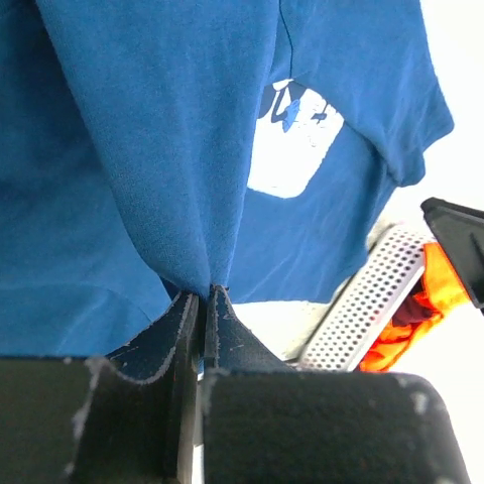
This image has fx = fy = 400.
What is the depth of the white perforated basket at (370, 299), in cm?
60.4
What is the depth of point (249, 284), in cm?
39.0
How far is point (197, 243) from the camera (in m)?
0.152
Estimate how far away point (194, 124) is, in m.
0.168
